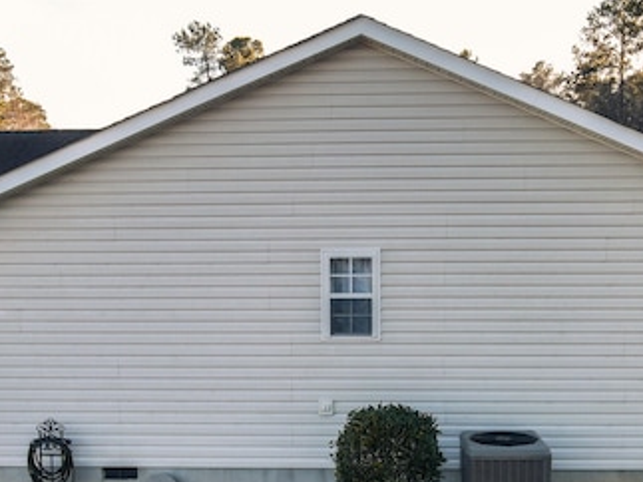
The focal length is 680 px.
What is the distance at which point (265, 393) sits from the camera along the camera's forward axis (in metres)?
7.02

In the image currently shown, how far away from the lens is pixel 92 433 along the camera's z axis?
725cm

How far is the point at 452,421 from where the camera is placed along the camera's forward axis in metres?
6.86

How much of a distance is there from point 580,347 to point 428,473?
2064 mm

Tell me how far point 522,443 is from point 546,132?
3087mm

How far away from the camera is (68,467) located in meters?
7.15

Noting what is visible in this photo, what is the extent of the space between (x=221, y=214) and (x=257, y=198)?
1.34 ft

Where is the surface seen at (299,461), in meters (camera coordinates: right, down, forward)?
(-0.23, 2.32, 7.03)

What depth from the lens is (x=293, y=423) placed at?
7.02m

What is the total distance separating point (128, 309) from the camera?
717 centimetres

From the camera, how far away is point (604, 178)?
674cm

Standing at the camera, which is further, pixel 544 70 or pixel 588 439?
pixel 544 70

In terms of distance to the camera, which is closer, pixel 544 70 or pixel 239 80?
pixel 239 80

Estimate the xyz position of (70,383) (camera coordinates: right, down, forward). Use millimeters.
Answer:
(-2653, 1518, 7232)

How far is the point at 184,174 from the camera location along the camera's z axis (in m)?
7.09

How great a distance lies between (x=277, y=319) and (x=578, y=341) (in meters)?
3.10

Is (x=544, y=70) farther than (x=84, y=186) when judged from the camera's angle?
Yes

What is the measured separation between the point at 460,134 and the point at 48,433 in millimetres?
5335

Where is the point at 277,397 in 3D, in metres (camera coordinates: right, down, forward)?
(-0.45, 1.64, 7.01)

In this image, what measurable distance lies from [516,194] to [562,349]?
1.66 metres

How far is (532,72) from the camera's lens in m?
44.3
